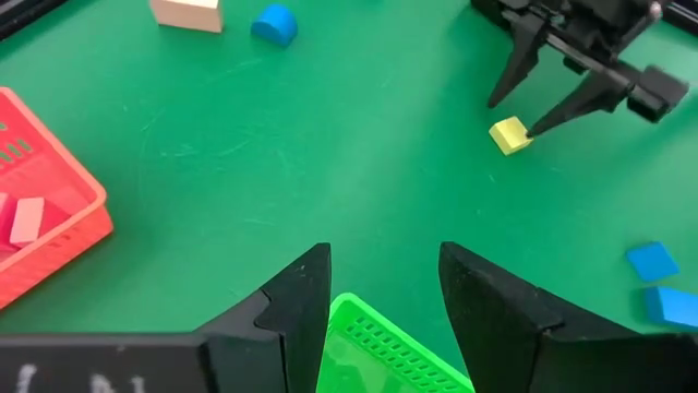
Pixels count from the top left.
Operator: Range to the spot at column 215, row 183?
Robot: In camera coordinates, the spot at column 215, row 183 has a depth of 28.9 centimetres.
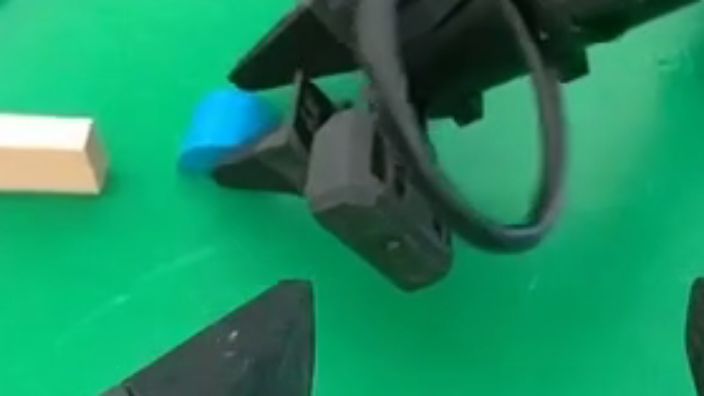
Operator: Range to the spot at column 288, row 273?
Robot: In camera coordinates, the spot at column 288, row 273 has a depth of 31.4 centimetres.
